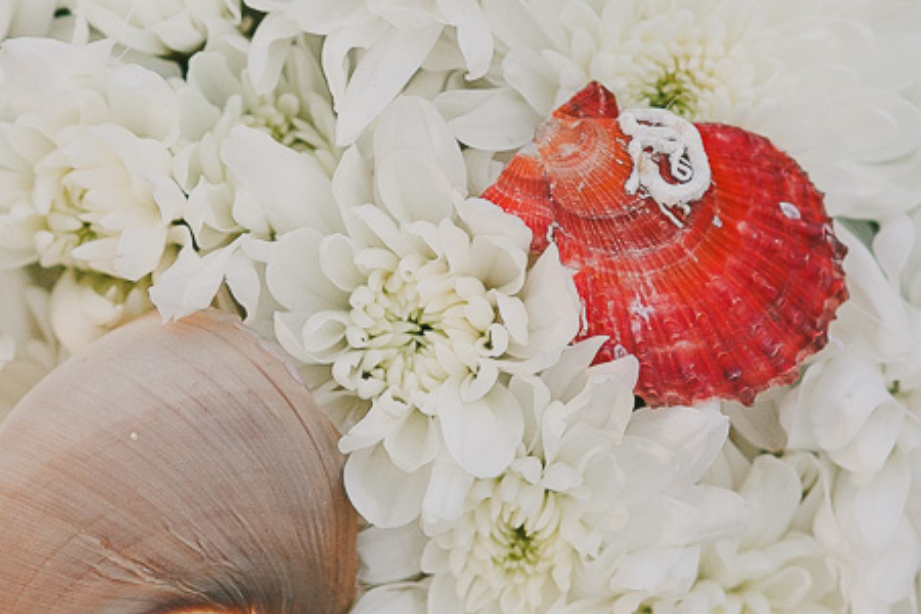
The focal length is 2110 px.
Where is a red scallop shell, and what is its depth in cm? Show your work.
Location: (684, 258)
Edges: (524, 150), (821, 344)
Apparent span = √((821 − 524)² + (344 − 150)²) = 355 px
Real span ≈ 4.4 cm
Depth = focal length × real span ÷ apparent span = 2110 × 4.4 ÷ 355 = 26.2 cm
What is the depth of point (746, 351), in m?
0.262
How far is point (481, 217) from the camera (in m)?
0.261
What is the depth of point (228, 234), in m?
0.276
